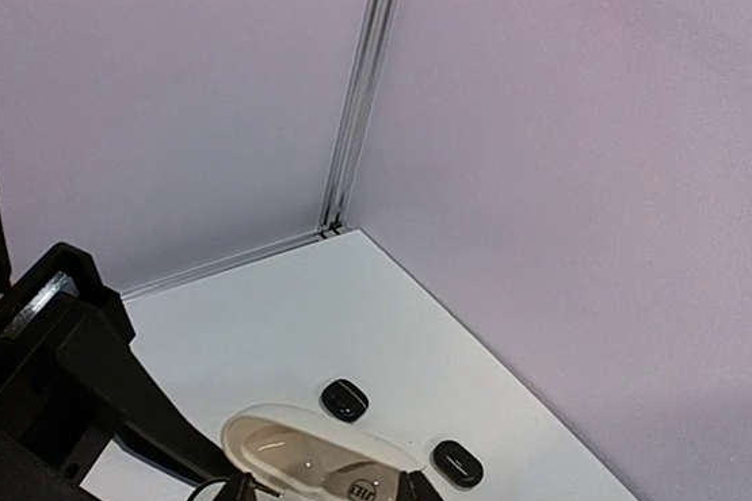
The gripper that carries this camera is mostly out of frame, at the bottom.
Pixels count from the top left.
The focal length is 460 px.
The open case @ (319, 454) is located 2 cm from the end effector's fingertips.
